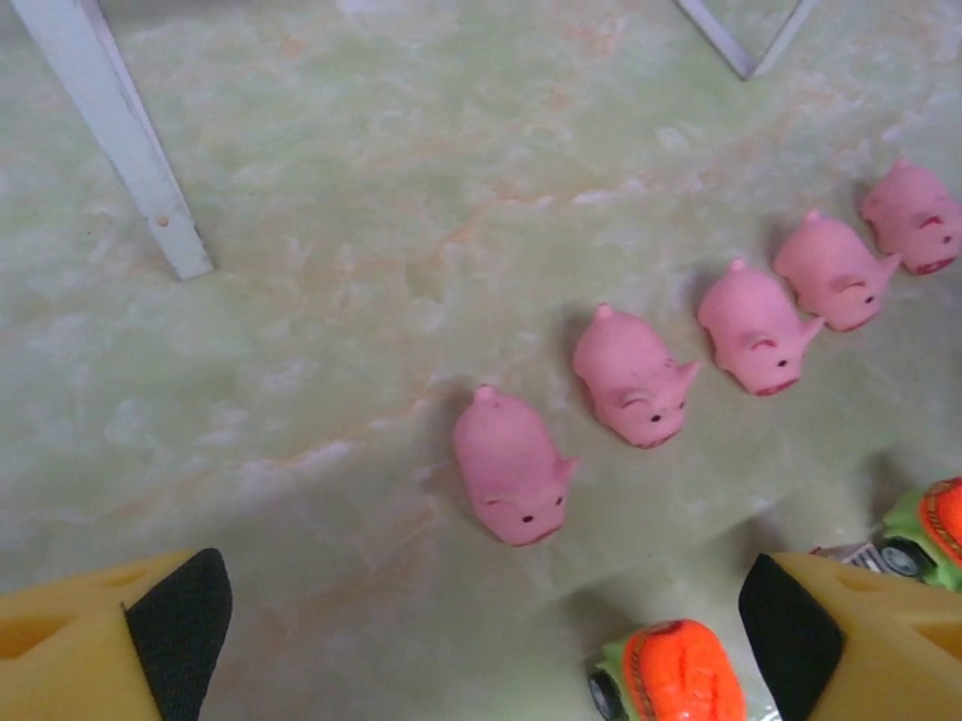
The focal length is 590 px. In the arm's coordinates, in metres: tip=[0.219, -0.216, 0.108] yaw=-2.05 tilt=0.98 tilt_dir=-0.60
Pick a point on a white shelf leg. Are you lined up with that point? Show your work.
White shelf leg: pixel (68, 29)
Spot straight below the gripper: (435, 593)
Gap right in the image ≈ -0.091 m
Gap up in the image ≈ 0.100 m
Image right, in the arm's axes = (cos(yaw), sin(yaw)) = (cos(-2.05), sin(-2.05)) = (-0.461, -0.887)
Image up, in the arm's axes = (-sin(yaw), cos(yaw)) = (0.887, -0.461)
Move = gap right · image right + gap up · image up = -0.091 · (-0.461, -0.887) + 0.100 · (0.887, -0.461) = (0.131, 0.035) m
Target = tip + move = (0.219, -0.216) + (0.131, 0.035) = (0.350, -0.181) m
Length of the move = √(0.131² + 0.035²) = 0.136 m
Lined up (within 0.02 m)? 0.136 ≥ 0.02, so no
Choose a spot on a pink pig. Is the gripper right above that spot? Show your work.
Pink pig: pixel (633, 376)
Spot straight below the gripper: (435, 593)
Gap right in the image ≈ 0.059 m
Gap up in the image ≈ 0.066 m
Image right, in the arm's axes = (cos(yaw), sin(yaw)) = (cos(-2.05), sin(-2.05)) = (-0.461, -0.887)
Image up, in the arm's axes = (-sin(yaw), cos(yaw)) = (0.887, -0.461)
Move = gap right · image right + gap up · image up = 0.059 · (-0.461, -0.887) + 0.066 · (0.887, -0.461) = (0.031, -0.083) m
Target = tip + move = (0.219, -0.216) + (0.031, -0.083) = (0.250, -0.299) m
Length of the move = √(0.031² + (-0.083)²) = 0.089 m
Lined up (within 0.02 m)? 0.089 ≥ 0.02, so no
